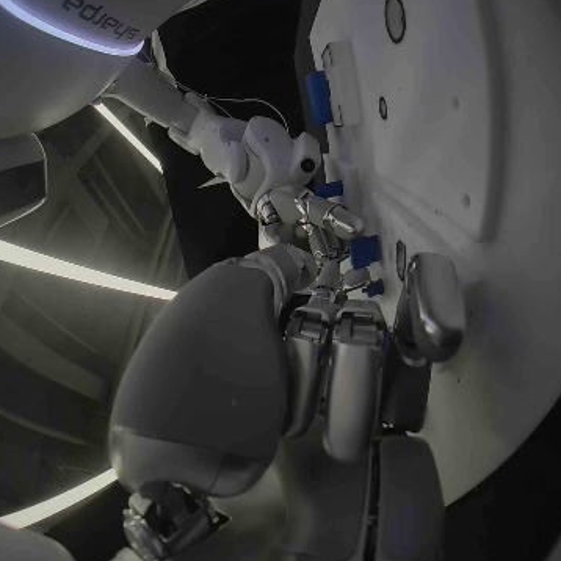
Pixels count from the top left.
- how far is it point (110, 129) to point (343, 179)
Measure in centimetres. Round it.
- about 261 cm
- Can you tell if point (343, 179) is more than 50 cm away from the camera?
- no
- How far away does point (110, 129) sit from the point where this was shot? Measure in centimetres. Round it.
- about 161 cm
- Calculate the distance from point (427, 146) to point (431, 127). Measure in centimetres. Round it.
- about 1 cm
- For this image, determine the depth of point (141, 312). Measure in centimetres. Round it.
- about 220 cm
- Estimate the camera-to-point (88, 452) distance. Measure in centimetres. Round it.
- about 152 cm
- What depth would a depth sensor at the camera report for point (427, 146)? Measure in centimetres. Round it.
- about 8 cm
